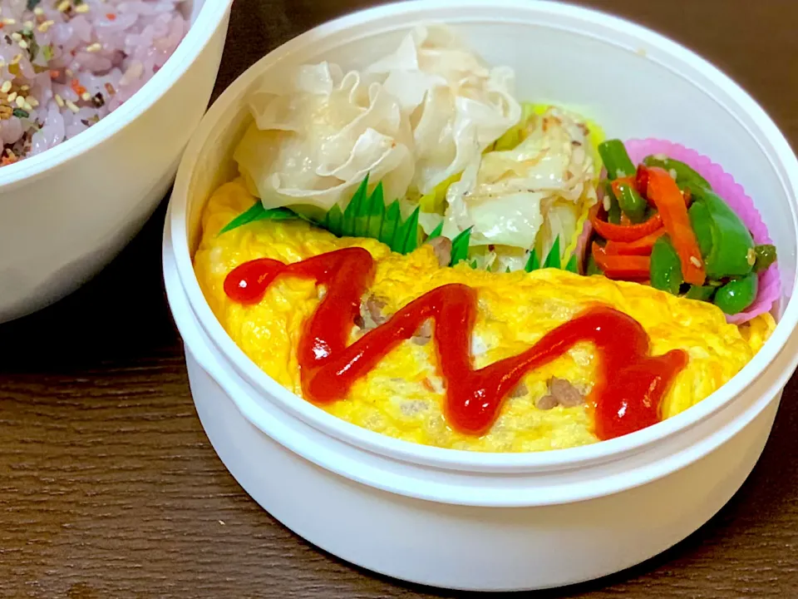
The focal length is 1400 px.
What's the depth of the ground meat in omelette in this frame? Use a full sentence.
From the viewpoint of this photo, the ground meat in omelette is 0.285 m away.
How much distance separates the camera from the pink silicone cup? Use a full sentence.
The z-distance from the camera to the pink silicone cup is 0.321 m.
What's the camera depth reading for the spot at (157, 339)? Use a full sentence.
The photo places the spot at (157, 339) at a depth of 0.318 m.
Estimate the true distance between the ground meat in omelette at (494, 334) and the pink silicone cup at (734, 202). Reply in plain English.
Straight-line distance, the ground meat in omelette at (494, 334) to the pink silicone cup at (734, 202): 0.074 m.
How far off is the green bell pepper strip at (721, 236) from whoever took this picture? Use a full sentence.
The camera is separated from the green bell pepper strip at (721, 236) by 0.303 m.
